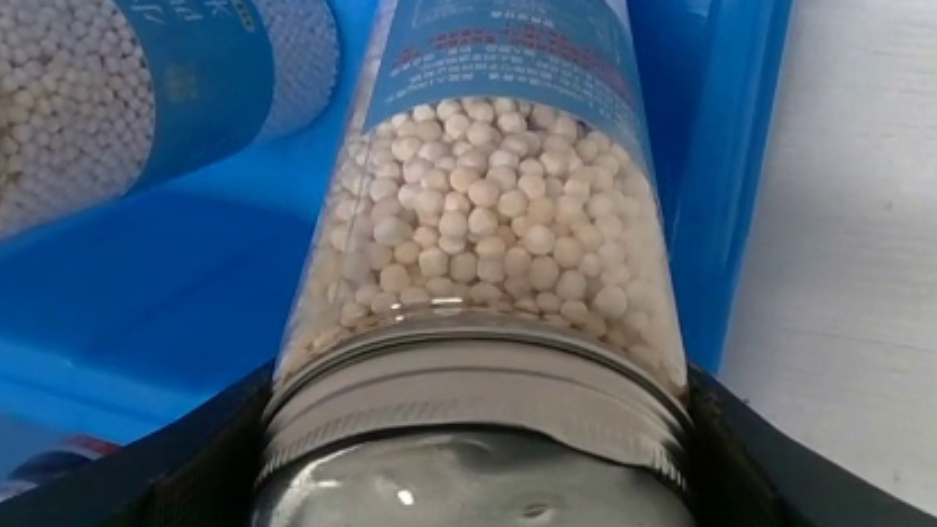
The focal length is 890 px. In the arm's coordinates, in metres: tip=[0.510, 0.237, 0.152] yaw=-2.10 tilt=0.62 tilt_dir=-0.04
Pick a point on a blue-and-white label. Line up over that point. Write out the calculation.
Blue-and-white label: pixel (197, 23)
Going straight down, the gripper lands at: (488, 372)
Error right in the image ~ -0.099 m
Error up in the image ~ 0.050 m
Image right, in the arm's axes = (cos(yaw), sin(yaw)) = (cos(-2.10), sin(-2.10)) = (-0.505, -0.863)
Image up, in the arm's axes = (-sin(yaw), cos(yaw)) = (0.863, -0.505)
Move = error right * image right + error up * image up = -0.099 * (-0.505, -0.863) + 0.050 * (0.863, -0.505) = (0.093, 0.060) m
Goal = tip + move = (0.510, 0.237) + (0.093, 0.060) = (0.603, 0.297) m
Distance to move = sqrt(0.093**2 + 0.060**2) = 0.111 m
Lined up already (within 0.02 m)? 0.111 >= 0.02, so no
